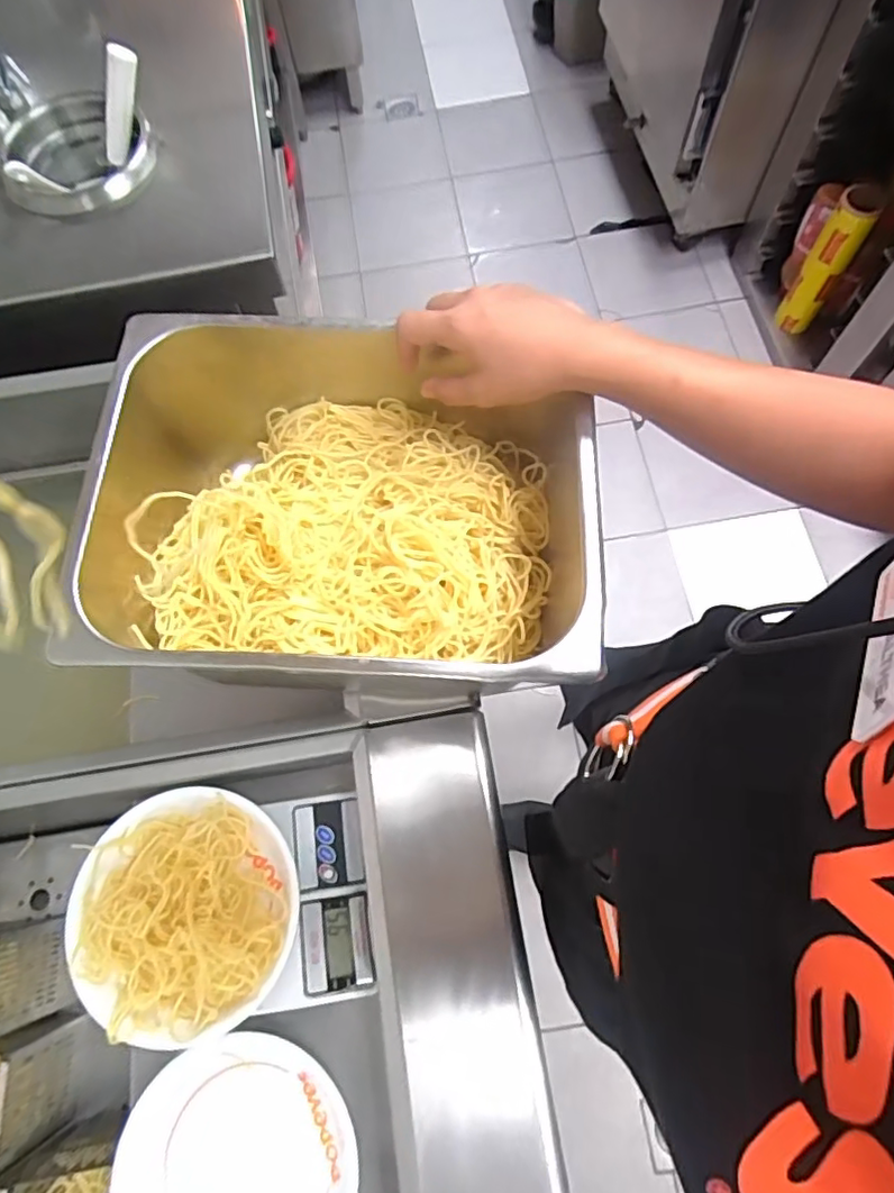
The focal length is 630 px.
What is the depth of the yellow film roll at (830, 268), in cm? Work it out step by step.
Edges: (863, 183), (779, 329)
True size ≈ 38.1 cm
Size in the image = √((863 - 779)² + (329 - 183)²) = 168 px
Distance = focal length · true size / size in the image = 630 · 38.1 / 168 = 142.9 cm
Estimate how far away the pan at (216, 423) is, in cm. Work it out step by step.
Edges: (71, 532), (603, 532)
True size ≈ 37.8 cm
Size in the image = 603 - 71 = 532 px
Distance = focal length · true size / size in the image = 630 · 37.8 / 532 = 44.8 cm
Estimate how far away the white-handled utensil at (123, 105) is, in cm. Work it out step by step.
Edges: (121, 44), (119, 169)
True size ≈ 12.9 cm
Size in the image = √((121 - 119)² + (169 - 44)²) = 125 px
Distance = focal length · true size / size in the image = 630 · 12.9 / 125 = 65.0 cm
